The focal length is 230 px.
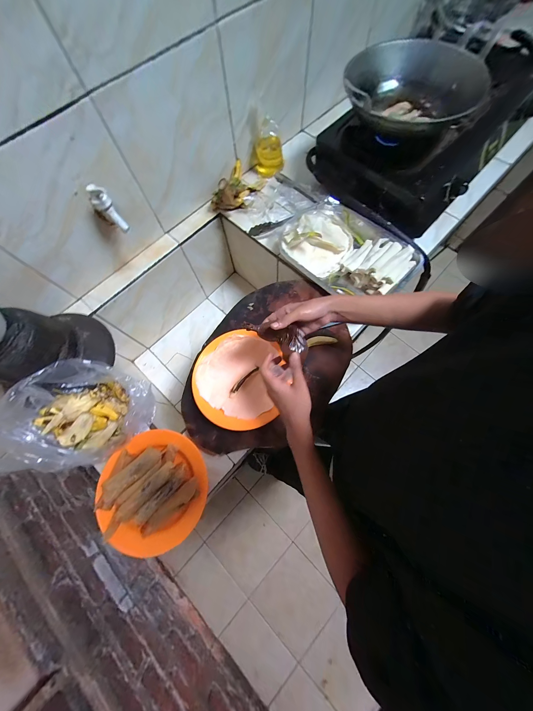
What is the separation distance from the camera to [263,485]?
3.776 feet

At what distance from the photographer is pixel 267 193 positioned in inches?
29.29

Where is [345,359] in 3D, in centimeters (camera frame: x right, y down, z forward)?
(18.4, 1.0, 54.9)

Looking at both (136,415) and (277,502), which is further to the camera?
(277,502)

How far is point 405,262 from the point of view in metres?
0.572

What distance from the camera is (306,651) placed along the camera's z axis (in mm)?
965

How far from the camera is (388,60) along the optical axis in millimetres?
560

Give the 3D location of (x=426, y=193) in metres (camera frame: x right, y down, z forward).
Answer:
(0.387, -0.391, 0.565)

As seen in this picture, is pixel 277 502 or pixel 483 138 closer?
pixel 483 138

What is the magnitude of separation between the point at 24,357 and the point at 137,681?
997mm

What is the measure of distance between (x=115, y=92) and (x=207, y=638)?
1.720m

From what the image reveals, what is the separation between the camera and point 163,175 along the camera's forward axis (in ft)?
1.880

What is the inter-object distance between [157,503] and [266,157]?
93.3cm

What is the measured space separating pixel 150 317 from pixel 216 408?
477 mm

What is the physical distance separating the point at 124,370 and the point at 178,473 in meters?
0.553

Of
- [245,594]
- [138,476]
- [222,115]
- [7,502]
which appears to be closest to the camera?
[138,476]

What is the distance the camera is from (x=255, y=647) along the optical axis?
38.22 inches

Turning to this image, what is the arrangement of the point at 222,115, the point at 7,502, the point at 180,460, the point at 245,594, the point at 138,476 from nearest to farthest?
the point at 138,476, the point at 180,460, the point at 222,115, the point at 7,502, the point at 245,594

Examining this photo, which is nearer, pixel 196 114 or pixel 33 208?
pixel 33 208

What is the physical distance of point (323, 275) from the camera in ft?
1.974

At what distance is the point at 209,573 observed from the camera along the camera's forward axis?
3.465 ft

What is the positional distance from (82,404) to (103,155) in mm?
500

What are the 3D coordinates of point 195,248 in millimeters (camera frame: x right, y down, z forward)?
(-218, -332, 721)
